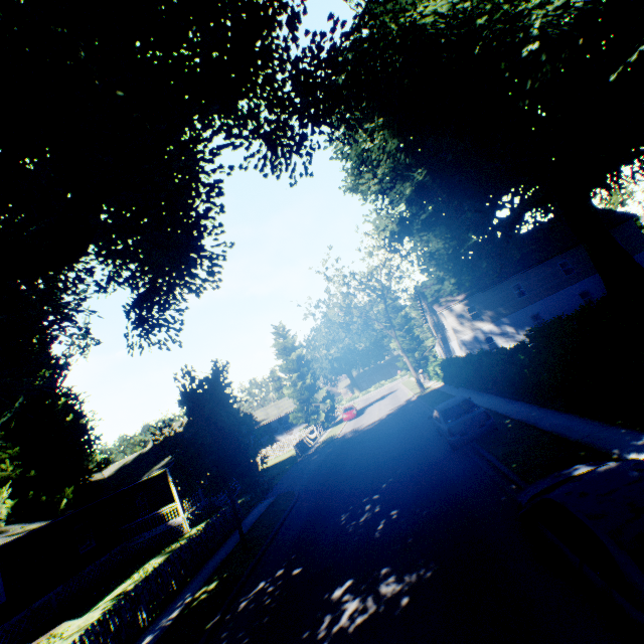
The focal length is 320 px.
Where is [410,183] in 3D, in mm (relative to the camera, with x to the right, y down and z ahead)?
(6212, -9762, 22719)

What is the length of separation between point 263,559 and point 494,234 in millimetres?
25092

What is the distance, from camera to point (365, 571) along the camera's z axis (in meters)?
7.89

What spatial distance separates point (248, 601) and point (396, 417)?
791 inches

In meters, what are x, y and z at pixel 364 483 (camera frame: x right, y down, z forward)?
(1.91, 7.20, 14.35)

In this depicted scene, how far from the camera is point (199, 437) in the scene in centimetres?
1228

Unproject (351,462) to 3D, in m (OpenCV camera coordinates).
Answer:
(1.77, 8.36, 19.17)

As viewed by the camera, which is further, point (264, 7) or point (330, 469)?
point (330, 469)

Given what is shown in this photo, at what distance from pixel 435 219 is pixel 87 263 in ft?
83.3

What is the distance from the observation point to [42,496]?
19250 millimetres

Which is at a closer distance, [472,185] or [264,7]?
[264,7]

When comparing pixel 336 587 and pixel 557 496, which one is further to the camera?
pixel 336 587

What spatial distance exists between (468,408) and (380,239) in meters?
22.2

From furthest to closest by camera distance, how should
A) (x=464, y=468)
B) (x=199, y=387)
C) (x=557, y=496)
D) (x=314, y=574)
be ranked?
1. (x=199, y=387)
2. (x=464, y=468)
3. (x=314, y=574)
4. (x=557, y=496)

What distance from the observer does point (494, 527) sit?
7.23m

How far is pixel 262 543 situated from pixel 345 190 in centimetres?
3160

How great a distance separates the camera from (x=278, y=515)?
50.3ft

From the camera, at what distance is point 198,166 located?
42.4 ft

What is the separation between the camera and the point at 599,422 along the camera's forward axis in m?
9.53

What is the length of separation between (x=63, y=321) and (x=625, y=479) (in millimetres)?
25770

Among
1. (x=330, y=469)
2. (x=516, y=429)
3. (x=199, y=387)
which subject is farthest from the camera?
(x=330, y=469)

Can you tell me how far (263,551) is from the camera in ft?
39.3

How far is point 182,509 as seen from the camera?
21.8 meters
